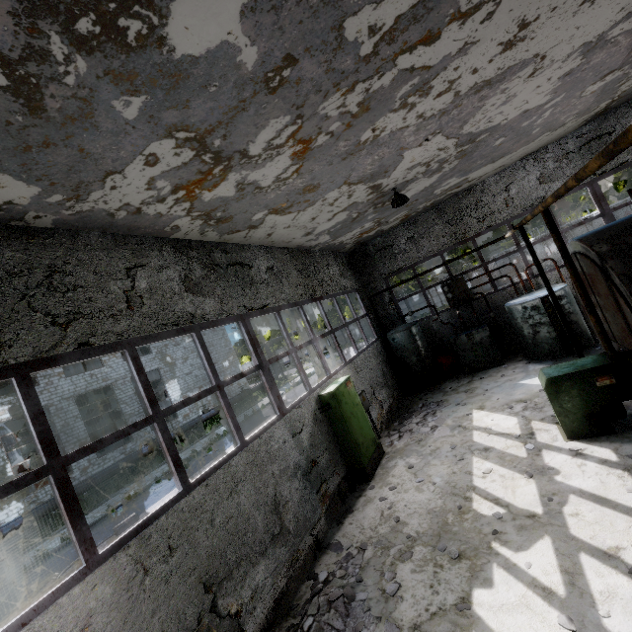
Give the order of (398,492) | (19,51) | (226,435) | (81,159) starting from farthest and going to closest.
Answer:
(226,435)
(398,492)
(81,159)
(19,51)

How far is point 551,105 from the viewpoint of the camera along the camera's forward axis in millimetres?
7863

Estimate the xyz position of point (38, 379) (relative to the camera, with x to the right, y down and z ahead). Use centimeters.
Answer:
(-1999, 458, 2272)

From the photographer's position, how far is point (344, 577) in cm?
541

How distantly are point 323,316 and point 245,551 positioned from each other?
272 inches

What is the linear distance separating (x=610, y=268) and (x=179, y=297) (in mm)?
7304

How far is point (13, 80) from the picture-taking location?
2.56 meters

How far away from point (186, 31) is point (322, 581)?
7738 millimetres

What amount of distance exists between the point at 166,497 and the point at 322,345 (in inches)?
1597

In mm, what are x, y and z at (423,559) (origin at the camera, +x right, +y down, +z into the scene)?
(1734, 3939, 5113)

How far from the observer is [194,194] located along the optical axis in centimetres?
514

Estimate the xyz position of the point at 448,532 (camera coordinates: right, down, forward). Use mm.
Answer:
(2279, 3719, 5422)

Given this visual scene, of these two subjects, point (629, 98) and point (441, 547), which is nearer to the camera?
point (441, 547)

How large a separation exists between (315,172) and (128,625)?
711 cm

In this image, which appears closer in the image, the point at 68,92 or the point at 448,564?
the point at 68,92

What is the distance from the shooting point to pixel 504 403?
9133 millimetres

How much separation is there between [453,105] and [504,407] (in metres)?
7.67

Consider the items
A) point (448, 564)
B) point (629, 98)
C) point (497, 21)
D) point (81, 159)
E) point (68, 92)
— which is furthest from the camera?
point (629, 98)

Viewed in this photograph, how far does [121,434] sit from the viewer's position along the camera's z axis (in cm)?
427

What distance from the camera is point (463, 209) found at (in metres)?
12.9

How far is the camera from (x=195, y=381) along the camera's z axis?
33.3m

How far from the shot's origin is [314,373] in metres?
33.9

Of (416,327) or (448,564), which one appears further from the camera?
(416,327)
